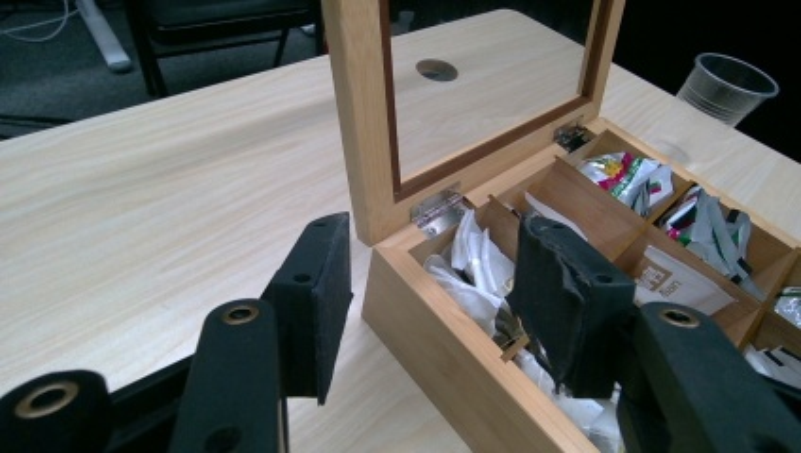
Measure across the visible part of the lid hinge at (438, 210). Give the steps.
Physical span: about 2.0 cm
Edge pixels: (430, 196), (448, 227)
Span in the image = sqrt((448 - 430)^2 + (227 - 196)^2) = 36 px
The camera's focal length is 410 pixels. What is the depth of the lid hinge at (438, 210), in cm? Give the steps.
Depth = focal length * physical span / span in the image = 410 * 2.0 / 36 = 22.8 cm
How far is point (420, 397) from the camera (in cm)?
23.4
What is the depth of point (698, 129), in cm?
39.6
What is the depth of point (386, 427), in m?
0.222
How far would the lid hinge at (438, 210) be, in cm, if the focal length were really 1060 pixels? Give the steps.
Depth = focal length * physical span / span in the image = 1060 * 2.0 / 36 = 58.9 cm
